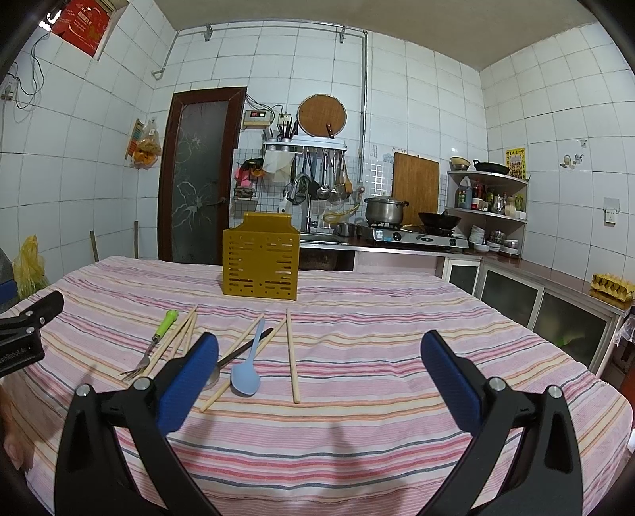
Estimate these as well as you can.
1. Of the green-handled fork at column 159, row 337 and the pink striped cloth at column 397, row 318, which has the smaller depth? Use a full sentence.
Between the green-handled fork at column 159, row 337 and the pink striped cloth at column 397, row 318, the one closer to the camera is the green-handled fork.
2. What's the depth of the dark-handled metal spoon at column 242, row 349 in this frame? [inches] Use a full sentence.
From the lens, the dark-handled metal spoon at column 242, row 349 is about 11.1 inches away.
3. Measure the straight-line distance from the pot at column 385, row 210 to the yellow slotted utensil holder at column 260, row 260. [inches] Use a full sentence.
Between the pot at column 385, row 210 and the yellow slotted utensil holder at column 260, row 260, the distance is 44.1 inches.
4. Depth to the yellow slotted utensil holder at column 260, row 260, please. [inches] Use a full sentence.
The yellow slotted utensil holder at column 260, row 260 has a depth from the camera of 18.1 inches.
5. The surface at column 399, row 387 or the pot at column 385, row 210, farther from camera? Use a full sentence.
When the surface at column 399, row 387 and the pot at column 385, row 210 are compared by camera distance, the farther is the pot at column 385, row 210.
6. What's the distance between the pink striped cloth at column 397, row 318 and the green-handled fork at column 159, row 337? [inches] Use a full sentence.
The segment joining the pink striped cloth at column 397, row 318 and the green-handled fork at column 159, row 337 has a length of 14.8 inches.
